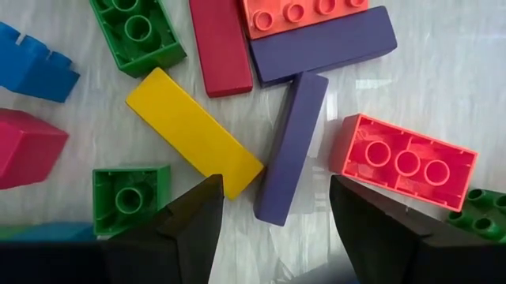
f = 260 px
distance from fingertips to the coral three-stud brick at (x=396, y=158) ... 2.6in
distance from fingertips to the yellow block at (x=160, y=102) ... 2.9in
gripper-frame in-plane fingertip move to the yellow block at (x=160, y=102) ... 2.3in left, 1.1in up
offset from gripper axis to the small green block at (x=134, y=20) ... 2.7in left, 2.7in up
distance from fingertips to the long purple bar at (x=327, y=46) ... 3.1in
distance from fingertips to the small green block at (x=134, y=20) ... 4.1in
